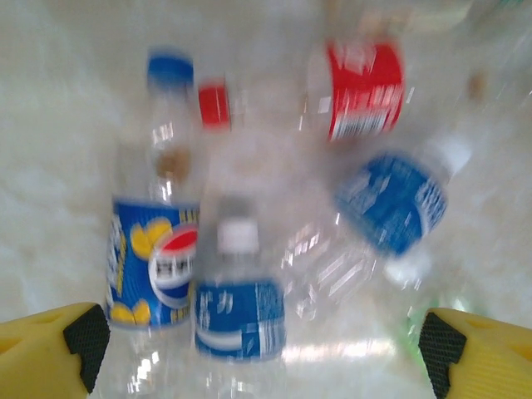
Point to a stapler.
stapler not visible
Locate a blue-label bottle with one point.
x=239, y=319
